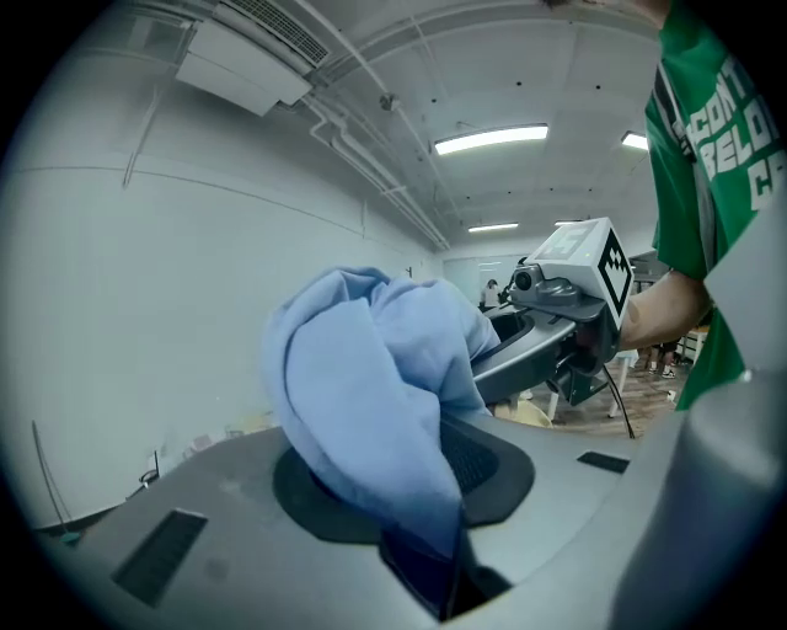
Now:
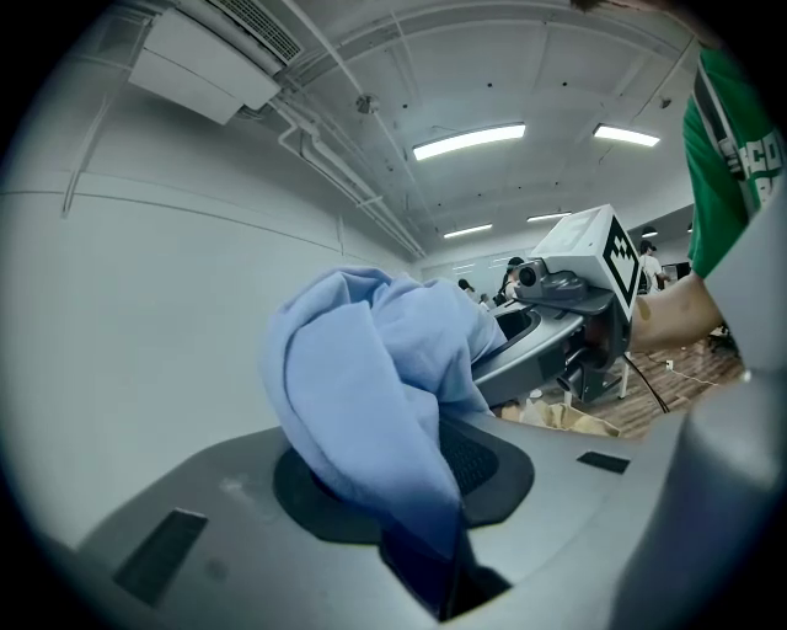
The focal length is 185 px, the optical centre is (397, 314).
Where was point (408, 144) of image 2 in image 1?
[432, 139]
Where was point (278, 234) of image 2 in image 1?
[305, 215]
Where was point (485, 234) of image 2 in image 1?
[511, 232]
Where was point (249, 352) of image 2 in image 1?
[269, 311]
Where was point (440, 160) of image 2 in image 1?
[463, 156]
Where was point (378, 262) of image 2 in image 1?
[400, 249]
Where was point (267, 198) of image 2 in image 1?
[298, 183]
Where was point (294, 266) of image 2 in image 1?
[317, 244]
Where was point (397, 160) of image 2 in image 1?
[423, 152]
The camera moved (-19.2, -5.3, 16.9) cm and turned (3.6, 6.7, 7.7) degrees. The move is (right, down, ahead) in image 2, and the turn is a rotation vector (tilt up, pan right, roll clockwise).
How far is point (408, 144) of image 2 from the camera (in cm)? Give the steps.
In image 1: (432, 139)
Lens distortion: too large to triangulate
Depth ≈ 210.0 cm
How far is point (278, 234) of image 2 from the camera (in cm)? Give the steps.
In image 1: (305, 215)
Lens distortion: too large to triangulate
Depth ≈ 143.4 cm
